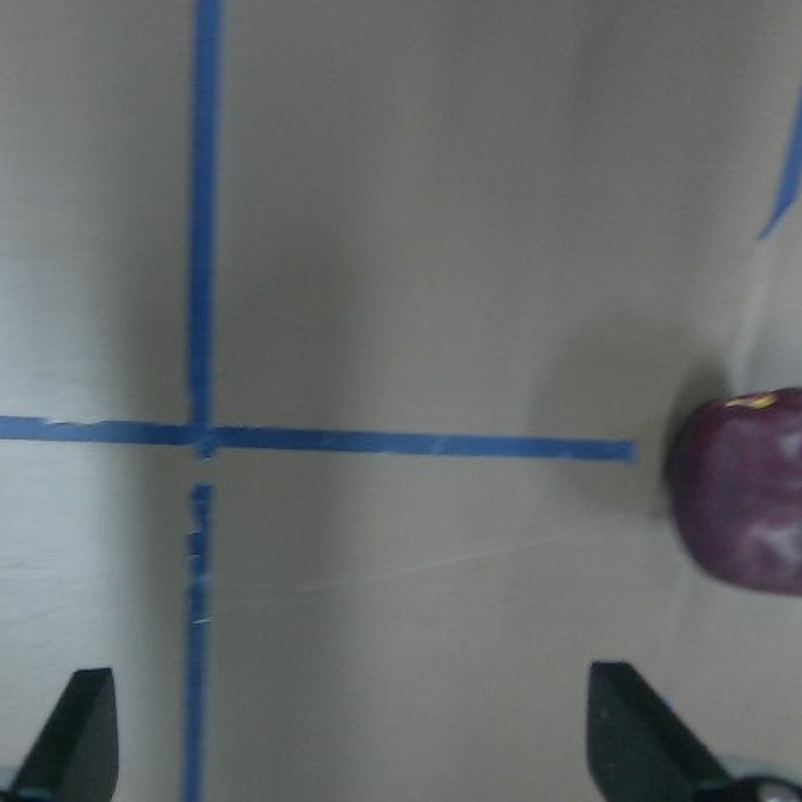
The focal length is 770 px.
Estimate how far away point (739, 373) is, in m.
0.348
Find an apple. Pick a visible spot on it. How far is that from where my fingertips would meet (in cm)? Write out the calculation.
Where the fingertips would meet: pixel (347, 682), depth ≈ 16.0 cm
Apple: pixel (741, 472), depth ≈ 30.7 cm
Ahead = object depth - fingertip depth = 30.7 - 16.0 = 14.7 cm
Right of the fingertips ≈ 16.8 cm
Down from the fingertips ≈ -3.1 cm
Distance = sqrt(ahead^2 + right^2 + down^2) = sqrt(14.7^2 + 16.8^2 + (-3.1)^2) = 22.5 cm
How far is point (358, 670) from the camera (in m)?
0.375
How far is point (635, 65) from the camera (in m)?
0.302
